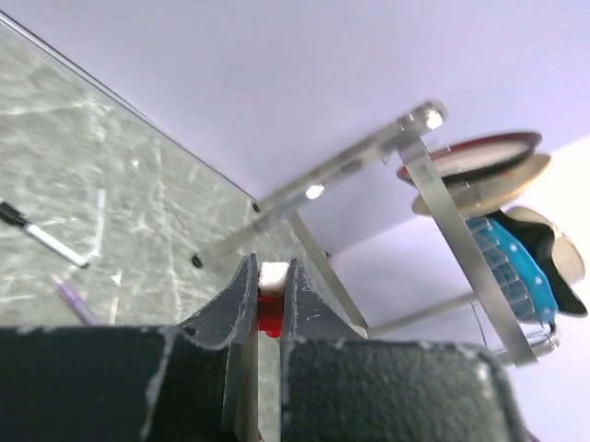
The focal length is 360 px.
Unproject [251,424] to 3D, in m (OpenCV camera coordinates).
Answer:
(-0.009, 0.042, 0.075)

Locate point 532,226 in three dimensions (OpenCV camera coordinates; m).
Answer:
(0.334, 0.004, 0.501)

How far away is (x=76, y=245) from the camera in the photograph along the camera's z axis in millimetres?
411

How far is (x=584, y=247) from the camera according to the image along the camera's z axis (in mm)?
723

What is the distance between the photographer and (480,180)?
1.532 ft

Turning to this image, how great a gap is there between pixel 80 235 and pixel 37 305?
3.85 inches

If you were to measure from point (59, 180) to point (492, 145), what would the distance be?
0.58m

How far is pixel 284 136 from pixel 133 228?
35.2 centimetres

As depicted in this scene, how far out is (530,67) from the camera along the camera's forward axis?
26.14 inches

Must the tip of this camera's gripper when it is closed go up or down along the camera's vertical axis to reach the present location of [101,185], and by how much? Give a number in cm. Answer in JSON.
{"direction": "up", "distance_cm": 6.8}

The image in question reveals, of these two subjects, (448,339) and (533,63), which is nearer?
(533,63)

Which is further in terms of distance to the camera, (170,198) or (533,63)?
(533,63)

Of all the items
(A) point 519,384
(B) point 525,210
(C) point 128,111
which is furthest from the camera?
(A) point 519,384

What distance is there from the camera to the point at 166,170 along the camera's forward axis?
60.3 centimetres

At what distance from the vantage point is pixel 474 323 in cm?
78.1

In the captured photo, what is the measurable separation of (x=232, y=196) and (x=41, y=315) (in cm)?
44.0

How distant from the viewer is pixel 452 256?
867mm

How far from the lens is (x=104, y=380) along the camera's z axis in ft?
0.10

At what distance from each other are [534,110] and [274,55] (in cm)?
56.3

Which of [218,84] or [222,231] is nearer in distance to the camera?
[218,84]

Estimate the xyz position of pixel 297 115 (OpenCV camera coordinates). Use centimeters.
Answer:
(0.7, -20.4, 68.3)

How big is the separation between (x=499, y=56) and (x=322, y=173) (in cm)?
38.0

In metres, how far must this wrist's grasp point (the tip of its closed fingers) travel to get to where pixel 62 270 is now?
0.34

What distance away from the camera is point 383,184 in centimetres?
86.5

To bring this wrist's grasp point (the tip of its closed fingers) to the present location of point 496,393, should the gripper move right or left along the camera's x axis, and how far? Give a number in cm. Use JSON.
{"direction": "right", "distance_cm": 2.4}

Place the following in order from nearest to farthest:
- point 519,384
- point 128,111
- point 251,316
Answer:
point 251,316 → point 128,111 → point 519,384

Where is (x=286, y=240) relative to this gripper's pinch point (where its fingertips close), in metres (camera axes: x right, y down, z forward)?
(-0.012, 0.023, 0.700)
